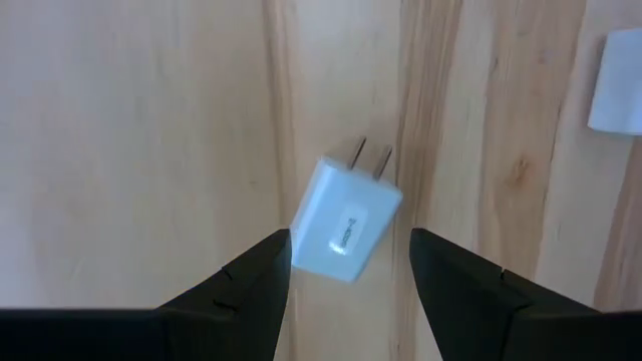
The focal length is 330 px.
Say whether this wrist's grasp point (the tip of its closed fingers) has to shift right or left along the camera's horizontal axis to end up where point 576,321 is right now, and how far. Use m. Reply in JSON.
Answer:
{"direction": "right", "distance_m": 0.025}

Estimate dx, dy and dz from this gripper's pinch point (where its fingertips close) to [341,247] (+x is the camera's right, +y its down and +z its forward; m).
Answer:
(-0.003, 0.007, 0.024)

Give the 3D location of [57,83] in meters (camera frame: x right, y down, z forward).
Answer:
(-0.101, -0.038, 0.122)

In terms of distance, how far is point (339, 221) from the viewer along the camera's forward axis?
0.426 feet

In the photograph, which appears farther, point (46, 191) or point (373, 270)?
point (373, 270)

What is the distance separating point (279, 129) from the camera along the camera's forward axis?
0.140 metres

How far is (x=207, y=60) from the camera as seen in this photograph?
0.418ft

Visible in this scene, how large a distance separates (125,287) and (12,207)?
0.184ft

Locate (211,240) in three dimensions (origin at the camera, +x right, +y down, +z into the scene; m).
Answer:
(-0.052, 0.026, 0.151)

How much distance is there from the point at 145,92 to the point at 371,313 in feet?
0.501

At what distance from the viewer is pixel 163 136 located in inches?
5.26

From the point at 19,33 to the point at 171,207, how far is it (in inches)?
3.19

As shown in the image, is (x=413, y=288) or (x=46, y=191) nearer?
(x=46, y=191)

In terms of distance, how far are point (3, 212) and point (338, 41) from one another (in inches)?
6.11

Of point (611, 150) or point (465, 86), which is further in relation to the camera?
point (611, 150)

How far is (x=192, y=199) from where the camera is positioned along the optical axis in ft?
0.471

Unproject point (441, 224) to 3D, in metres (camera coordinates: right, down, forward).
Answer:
(0.061, 0.021, 0.167)

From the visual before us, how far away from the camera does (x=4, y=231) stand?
5.35 inches

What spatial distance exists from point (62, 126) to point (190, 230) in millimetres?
64

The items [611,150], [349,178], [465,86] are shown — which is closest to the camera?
[349,178]

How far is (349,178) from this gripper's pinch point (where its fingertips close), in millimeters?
25

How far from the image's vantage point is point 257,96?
0.440 ft

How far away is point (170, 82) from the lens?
0.128 m

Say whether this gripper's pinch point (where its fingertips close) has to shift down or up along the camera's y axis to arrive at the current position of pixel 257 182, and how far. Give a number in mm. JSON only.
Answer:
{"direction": "up", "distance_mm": 20}

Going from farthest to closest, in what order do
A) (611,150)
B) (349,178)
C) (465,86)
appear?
(611,150), (465,86), (349,178)

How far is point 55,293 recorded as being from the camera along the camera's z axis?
0.148 meters

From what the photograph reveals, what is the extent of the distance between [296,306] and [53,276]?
11.3cm
